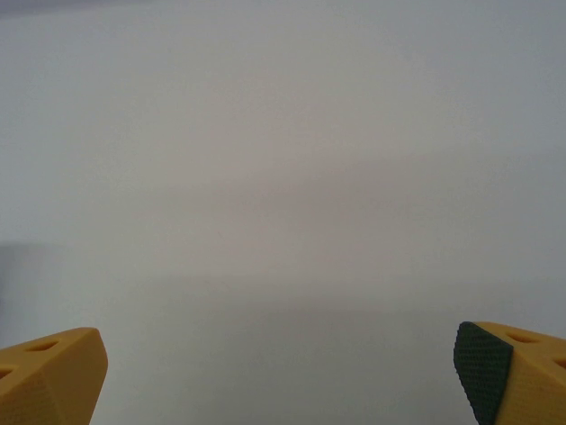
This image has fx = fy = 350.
How far back from the lens is pixel x=203, y=188, in cm?
Around 19.2 cm.

At what distance from the camera does pixel x=252, y=155 appear, in cm?
Its depth is about 20.2 cm.

How far are pixel x=203, y=188 and pixel x=372, y=20 from each other, in cm?
19.8 cm

Which is closer: pixel x=552, y=219, pixel x=372, y=20?
pixel x=552, y=219

What margin of depth does pixel x=206, y=64 have over pixel x=283, y=340, in cm?
Pixel x=206, y=64 sits 12.8 cm further back.

Distance of pixel x=277, y=247 from the lens, in cm?
It's about 16.4 cm away.

Measure how far pixel x=277, y=247 and pixel x=252, y=155 are from each other. Give it in cm.
About 6.4 cm.

